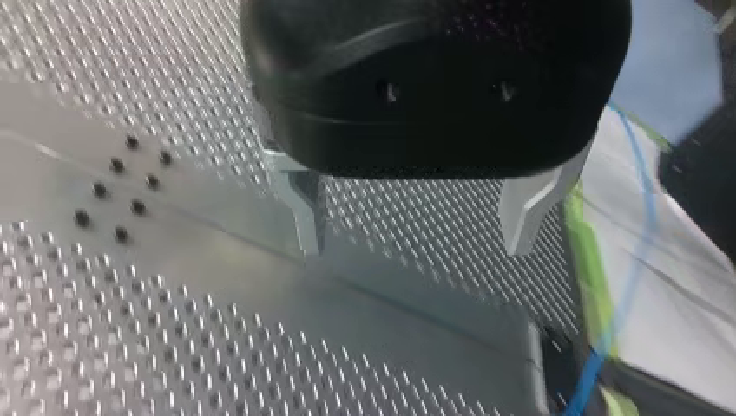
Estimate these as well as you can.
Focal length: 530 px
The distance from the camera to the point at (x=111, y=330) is 37.0 cm.
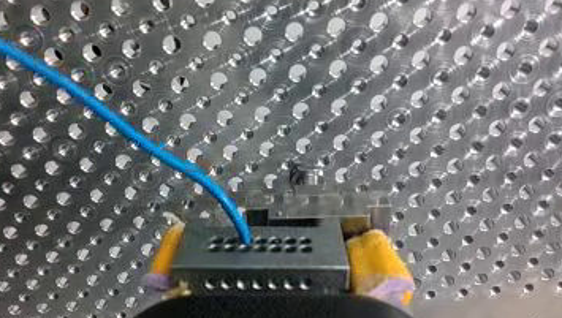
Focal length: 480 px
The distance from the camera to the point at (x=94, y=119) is 25.0 cm.
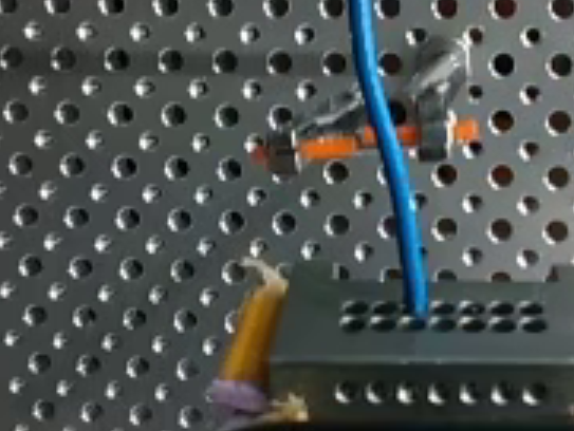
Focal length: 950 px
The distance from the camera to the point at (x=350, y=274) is 34.9 cm.
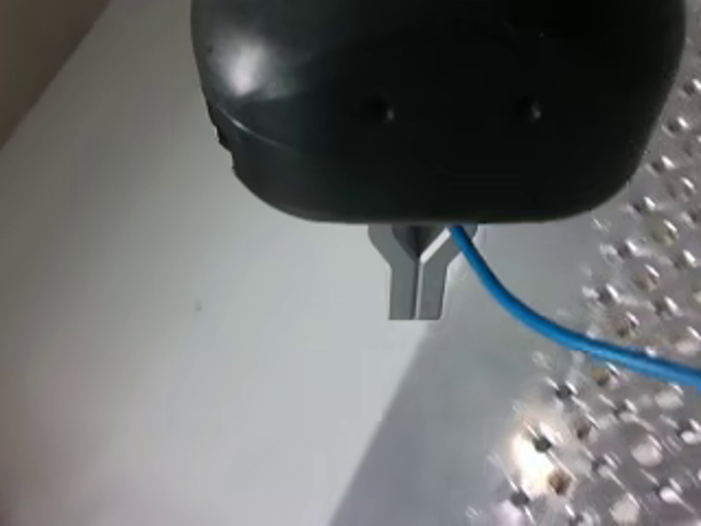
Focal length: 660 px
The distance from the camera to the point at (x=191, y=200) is 144.8 cm.
